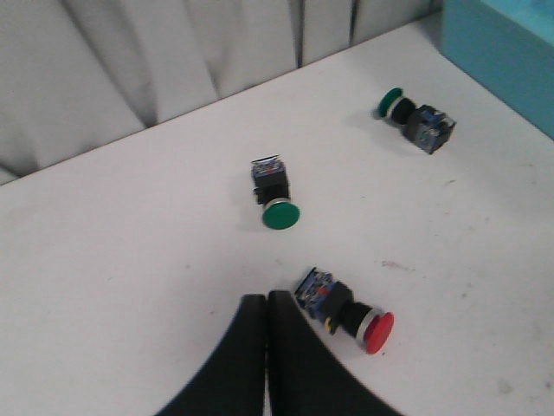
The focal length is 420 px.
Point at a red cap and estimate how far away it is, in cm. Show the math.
Pixel: (377, 331)
Opposite edges: (367, 351), (387, 313)
Size in pixels = √((387 − 367)² + (351 − 313)²) = 43 px
Physical size ≈ 3.5 cm
Distance = focal length × physical size / size in pixels = 420 × 3.5 / 43 = 34.2 cm
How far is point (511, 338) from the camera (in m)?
0.355
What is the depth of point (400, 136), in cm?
49.8
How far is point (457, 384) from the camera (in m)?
0.341
